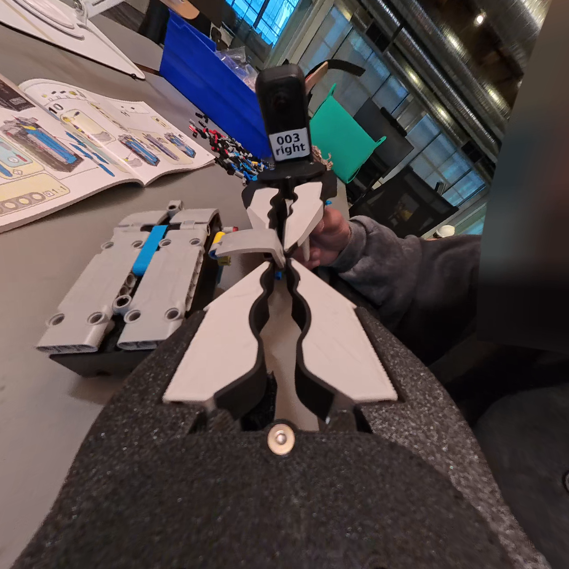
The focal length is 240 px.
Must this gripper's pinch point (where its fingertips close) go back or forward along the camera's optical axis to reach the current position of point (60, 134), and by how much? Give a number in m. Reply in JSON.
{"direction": "forward", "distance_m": 0.042}

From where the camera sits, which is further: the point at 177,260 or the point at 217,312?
the point at 177,260

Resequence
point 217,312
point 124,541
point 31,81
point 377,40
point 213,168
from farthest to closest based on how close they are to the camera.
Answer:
point 377,40 → point 213,168 → point 31,81 → point 217,312 → point 124,541

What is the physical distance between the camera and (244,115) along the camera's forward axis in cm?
51.4

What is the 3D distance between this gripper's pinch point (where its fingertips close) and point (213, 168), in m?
0.314

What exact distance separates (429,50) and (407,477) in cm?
631.1

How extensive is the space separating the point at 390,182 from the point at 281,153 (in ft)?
5.033

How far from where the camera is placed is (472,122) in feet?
14.983

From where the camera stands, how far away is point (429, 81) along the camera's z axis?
15.182 feet

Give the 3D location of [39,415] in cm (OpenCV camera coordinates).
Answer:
(-10.8, 5.8, 10.5)

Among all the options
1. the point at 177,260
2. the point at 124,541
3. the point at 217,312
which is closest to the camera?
the point at 124,541

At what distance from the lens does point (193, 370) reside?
0.230ft

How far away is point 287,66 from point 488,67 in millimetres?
5802

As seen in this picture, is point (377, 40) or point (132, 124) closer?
point (132, 124)

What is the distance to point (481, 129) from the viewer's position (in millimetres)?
4569

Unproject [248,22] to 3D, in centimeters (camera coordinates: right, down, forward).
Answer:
(-74.1, -539.5, 491.3)

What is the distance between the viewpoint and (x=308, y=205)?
19.1 cm

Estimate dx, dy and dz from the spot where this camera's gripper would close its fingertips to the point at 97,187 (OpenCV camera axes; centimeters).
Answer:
(-14.8, -6.3, 3.7)

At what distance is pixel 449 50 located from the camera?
3.742 m

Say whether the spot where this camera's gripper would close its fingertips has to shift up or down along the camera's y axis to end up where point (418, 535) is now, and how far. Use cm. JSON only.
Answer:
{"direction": "down", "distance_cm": 5.6}

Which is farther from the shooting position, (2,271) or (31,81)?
(31,81)

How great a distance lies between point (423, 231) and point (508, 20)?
3108 millimetres

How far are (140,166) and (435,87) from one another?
21.464 feet

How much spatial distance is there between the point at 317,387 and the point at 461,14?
230.83 inches

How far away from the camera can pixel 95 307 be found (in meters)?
0.103

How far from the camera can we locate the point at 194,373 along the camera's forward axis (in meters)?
0.070

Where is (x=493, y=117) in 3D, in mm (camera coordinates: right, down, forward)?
(3600, -2871, 4104)
